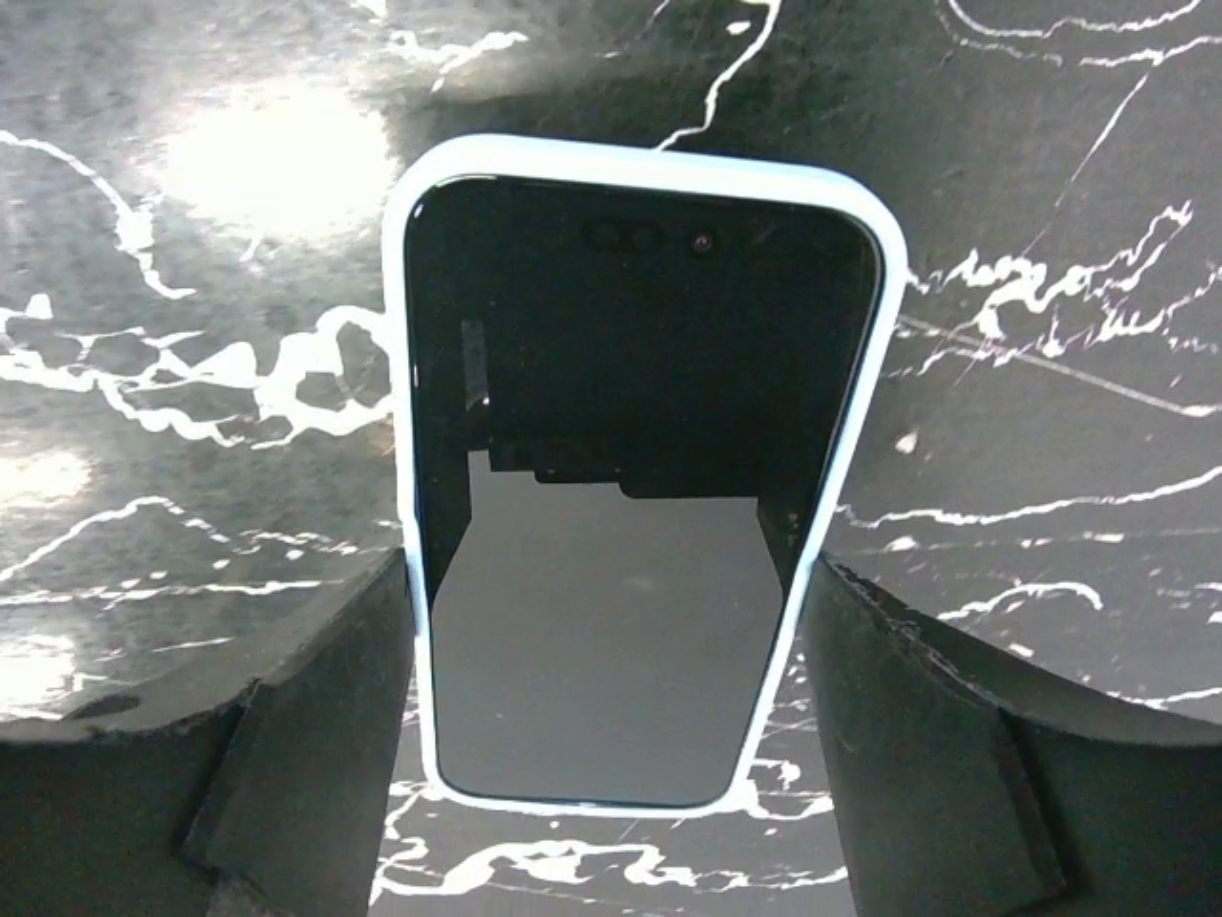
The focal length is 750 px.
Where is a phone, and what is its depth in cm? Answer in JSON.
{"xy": [642, 335], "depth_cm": 11.2}
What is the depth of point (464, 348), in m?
0.112
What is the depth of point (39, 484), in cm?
15.3
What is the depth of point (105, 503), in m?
0.157
